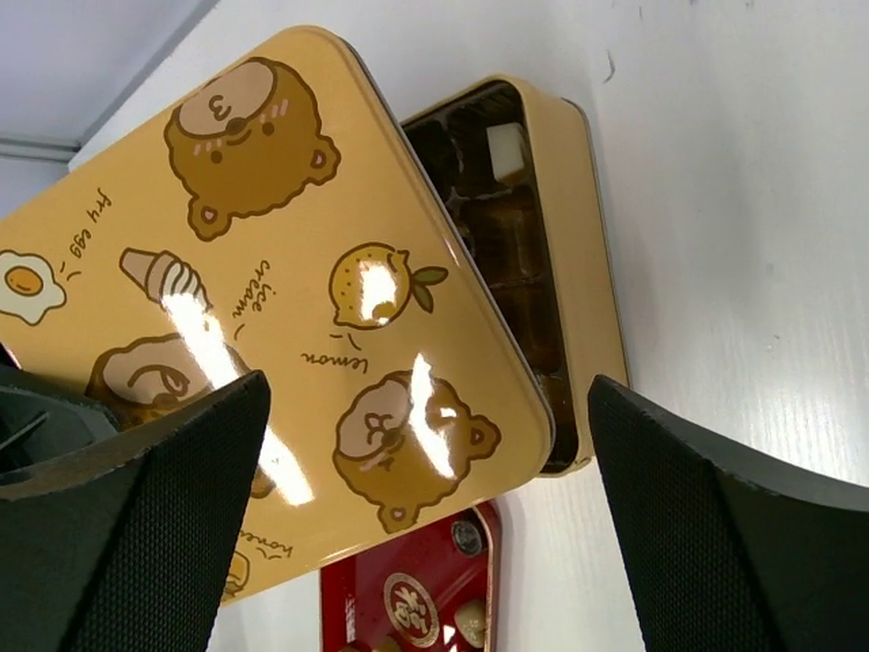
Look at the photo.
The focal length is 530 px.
Input: Is the gripper going to be short of the lid at (264,230) even after moving 4.3 inches in the direction it points? True or false?
Output: False.
Input: What distance is the red tray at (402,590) from the camera at?
Output: Approximately 15.4 inches.
Input: Gripper needs to go left or right to reach the lid at (264,230)?
Output: Going by the photo, left.
Input: How far laterally do the gripper fingers have to travel to be aligned with the red tray?
Output: 0.9 inches left, approximately.
